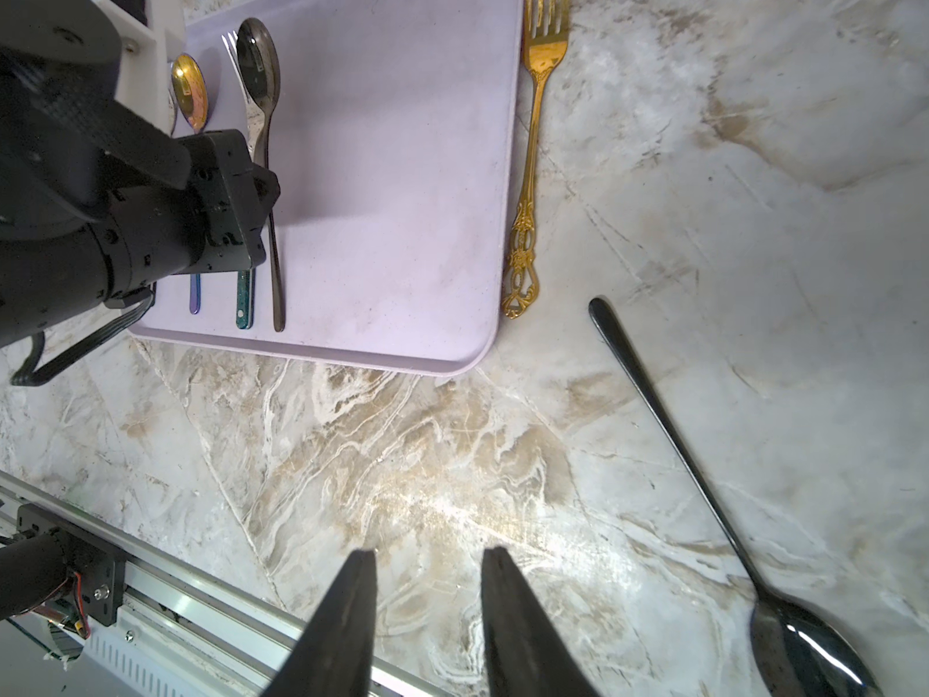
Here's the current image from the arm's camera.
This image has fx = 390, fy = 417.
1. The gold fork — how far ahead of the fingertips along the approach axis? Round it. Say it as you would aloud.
nine inches
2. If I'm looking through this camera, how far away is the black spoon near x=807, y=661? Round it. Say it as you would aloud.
six inches
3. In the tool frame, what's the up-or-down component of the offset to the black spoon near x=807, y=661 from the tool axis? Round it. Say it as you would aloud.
four inches down
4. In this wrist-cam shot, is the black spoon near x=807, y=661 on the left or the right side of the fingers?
right
